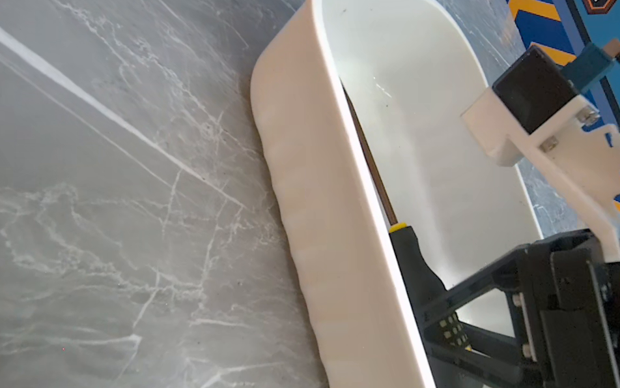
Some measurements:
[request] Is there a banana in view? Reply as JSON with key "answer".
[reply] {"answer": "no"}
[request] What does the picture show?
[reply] A screwdriver with a black and yellow handle lies in a white container on a grey marbled surface, with a robot gripper reaching in from the right.
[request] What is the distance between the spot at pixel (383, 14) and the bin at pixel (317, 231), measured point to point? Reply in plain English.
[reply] Roughly 138 mm.
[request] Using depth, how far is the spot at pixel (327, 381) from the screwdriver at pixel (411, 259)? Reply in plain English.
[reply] It comes to 84 mm.
